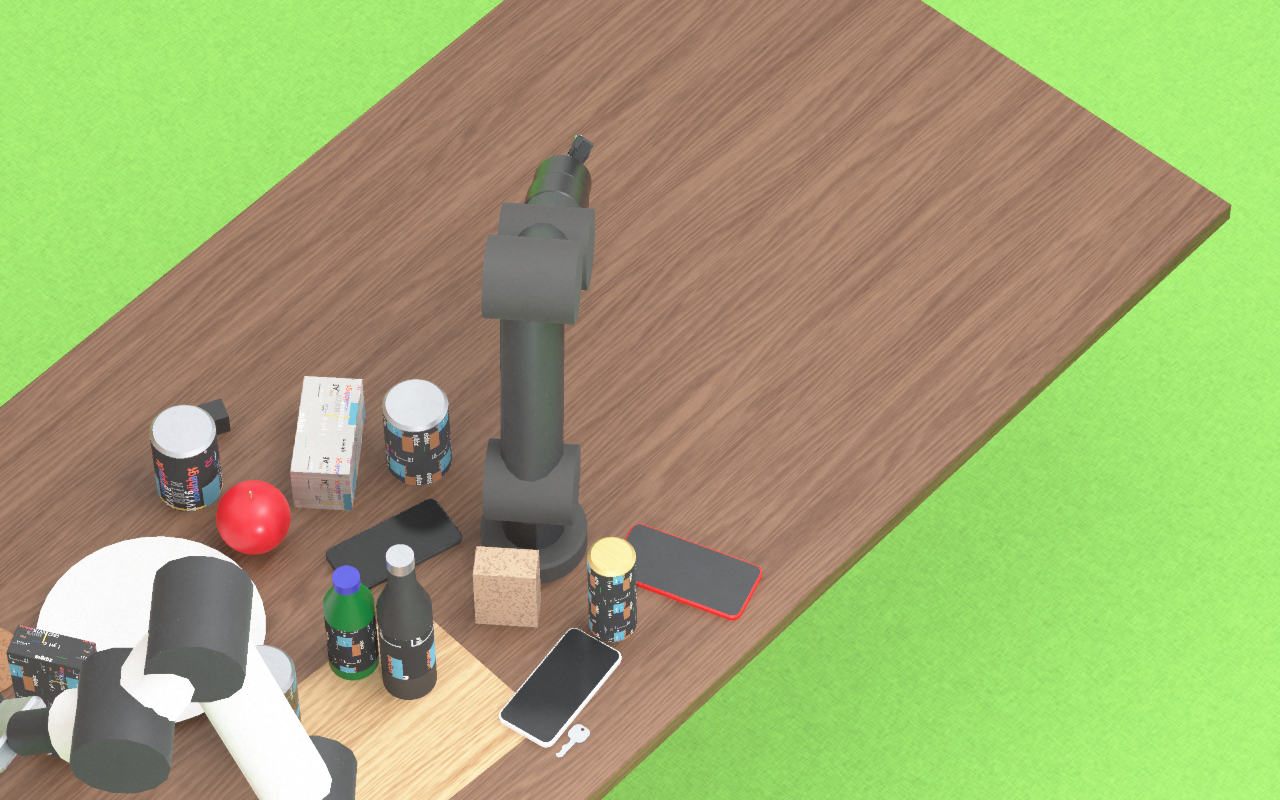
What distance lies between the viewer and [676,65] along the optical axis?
588.2 cm

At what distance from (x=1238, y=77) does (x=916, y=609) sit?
1.048m

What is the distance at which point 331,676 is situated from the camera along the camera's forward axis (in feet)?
17.556

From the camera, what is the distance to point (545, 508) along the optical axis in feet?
17.484

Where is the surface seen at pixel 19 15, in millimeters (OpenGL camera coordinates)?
(-902, 559, -7090)

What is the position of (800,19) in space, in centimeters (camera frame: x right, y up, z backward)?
(19.5, 46.2, -592.5)

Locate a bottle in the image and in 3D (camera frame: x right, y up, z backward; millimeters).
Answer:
(405,629), at (-251, -246, -5223)

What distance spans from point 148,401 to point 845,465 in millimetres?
801

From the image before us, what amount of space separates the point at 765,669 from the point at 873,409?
89.7 cm

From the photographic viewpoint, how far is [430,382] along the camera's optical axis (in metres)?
5.458

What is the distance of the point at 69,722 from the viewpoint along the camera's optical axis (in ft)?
16.016

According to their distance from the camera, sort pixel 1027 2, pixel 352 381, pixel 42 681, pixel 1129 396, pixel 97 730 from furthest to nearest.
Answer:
pixel 1027 2 > pixel 1129 396 > pixel 352 381 > pixel 42 681 > pixel 97 730

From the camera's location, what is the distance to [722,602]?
17.707 ft

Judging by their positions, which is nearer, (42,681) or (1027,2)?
(42,681)

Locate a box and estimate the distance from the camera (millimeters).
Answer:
(328, 443), 5456 millimeters

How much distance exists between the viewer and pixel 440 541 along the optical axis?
5450 millimetres

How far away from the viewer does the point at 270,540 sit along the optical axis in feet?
17.747

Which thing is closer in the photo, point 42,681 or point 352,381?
point 42,681

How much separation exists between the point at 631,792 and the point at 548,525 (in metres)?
0.972
